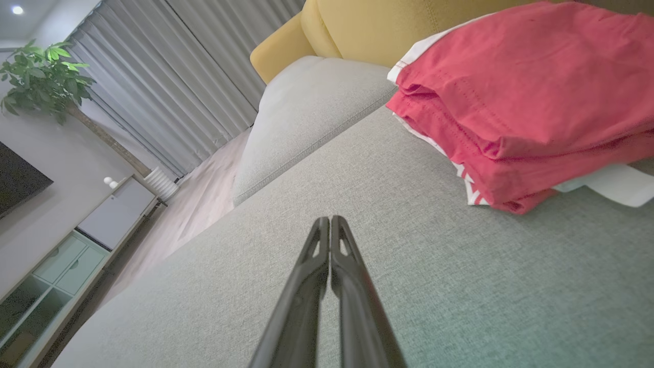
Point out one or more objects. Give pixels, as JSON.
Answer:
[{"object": "leafy plant", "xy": [41, 76]}]

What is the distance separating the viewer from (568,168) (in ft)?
0.421

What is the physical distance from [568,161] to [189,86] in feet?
12.872

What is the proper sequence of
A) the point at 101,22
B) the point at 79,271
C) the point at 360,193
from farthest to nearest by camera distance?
the point at 101,22
the point at 79,271
the point at 360,193

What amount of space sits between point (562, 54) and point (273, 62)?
277.6 cm

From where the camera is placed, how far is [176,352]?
9.31 inches

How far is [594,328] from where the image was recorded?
0.106m

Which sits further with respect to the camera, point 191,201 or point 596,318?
point 191,201

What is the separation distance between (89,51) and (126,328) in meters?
4.102

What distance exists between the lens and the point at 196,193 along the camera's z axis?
2441mm

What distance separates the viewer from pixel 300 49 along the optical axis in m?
2.422

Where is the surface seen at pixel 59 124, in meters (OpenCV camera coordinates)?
(-2.799, -0.829, 2.490)

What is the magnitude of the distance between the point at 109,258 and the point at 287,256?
2496 mm

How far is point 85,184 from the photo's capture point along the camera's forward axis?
95.57 inches

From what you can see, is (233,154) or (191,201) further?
(233,154)

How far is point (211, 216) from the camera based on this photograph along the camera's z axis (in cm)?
171.1

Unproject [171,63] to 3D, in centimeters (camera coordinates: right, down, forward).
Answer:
(-193.2, -174.4, 305.3)

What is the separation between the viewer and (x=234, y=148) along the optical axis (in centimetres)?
300.4
